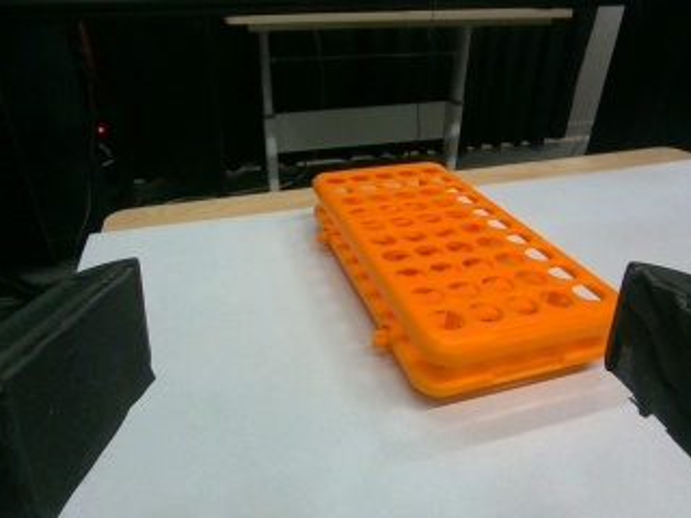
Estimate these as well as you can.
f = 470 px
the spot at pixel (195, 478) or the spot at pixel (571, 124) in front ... the spot at pixel (195, 478)
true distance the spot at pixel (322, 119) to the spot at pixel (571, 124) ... 1593 mm
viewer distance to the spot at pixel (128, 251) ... 395 mm
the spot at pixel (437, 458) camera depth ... 228 mm
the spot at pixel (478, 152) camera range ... 2460 mm
